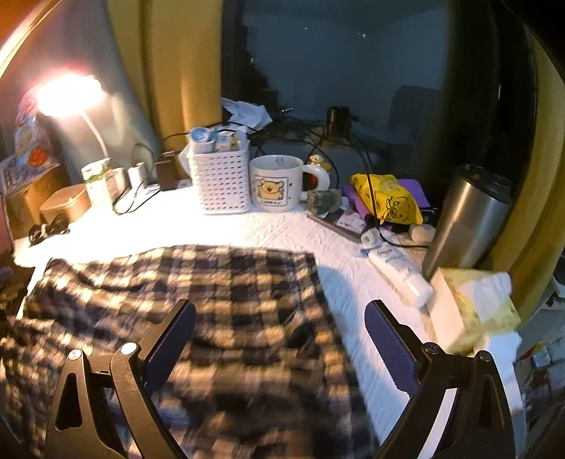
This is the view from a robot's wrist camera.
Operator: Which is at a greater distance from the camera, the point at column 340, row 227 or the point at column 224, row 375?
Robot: point at column 340, row 227
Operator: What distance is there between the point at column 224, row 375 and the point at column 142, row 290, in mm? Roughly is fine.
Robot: 172
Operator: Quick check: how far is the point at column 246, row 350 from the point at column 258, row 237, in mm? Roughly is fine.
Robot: 182
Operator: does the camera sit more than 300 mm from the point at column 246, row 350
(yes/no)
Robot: no
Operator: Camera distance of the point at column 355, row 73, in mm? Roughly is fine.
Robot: 386
